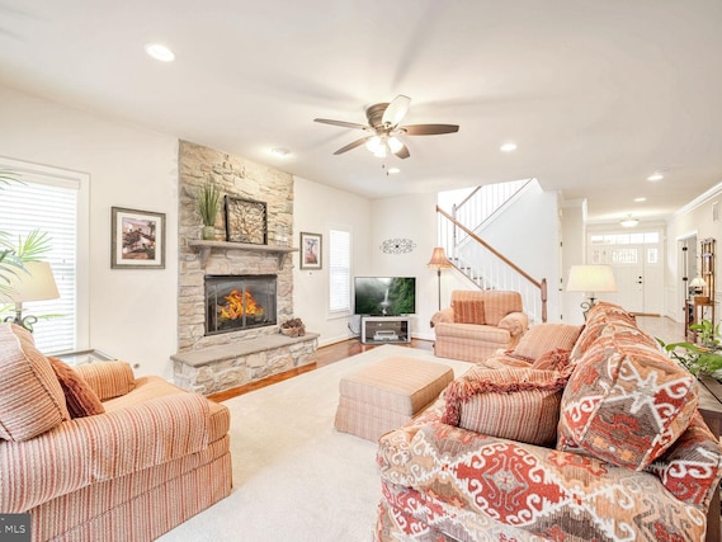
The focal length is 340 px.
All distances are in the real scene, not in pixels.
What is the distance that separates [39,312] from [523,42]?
160 inches

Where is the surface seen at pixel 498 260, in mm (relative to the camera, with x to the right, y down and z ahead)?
(2357, -171, 6044)

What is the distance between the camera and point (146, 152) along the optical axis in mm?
3392

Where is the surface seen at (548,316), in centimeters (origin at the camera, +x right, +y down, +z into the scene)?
(311, 76, 585)

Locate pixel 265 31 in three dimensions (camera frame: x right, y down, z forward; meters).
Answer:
(-0.56, -1.39, 1.98)

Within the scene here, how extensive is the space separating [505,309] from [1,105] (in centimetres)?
567

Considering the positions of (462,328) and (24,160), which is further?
(462,328)

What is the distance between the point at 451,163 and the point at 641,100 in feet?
6.47

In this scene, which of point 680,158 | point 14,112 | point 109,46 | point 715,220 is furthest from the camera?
point 715,220

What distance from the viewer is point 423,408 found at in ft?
8.22

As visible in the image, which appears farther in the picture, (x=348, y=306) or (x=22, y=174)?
(x=348, y=306)

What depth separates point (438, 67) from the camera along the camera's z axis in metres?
2.35

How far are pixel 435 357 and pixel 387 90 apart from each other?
3586mm

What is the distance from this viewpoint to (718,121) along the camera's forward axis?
130 inches

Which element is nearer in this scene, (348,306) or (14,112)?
(14,112)

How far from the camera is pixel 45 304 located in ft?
9.10

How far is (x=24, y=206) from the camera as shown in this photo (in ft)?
8.72

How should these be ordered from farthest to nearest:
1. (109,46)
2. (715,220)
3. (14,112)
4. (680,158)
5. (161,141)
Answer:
(715,220) → (680,158) → (161,141) → (14,112) → (109,46)

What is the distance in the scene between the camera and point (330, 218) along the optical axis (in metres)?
5.81

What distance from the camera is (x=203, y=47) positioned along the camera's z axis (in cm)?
212

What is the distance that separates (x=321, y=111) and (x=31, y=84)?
2207 millimetres

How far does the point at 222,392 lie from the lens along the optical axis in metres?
3.49

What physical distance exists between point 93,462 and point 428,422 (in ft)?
4.39
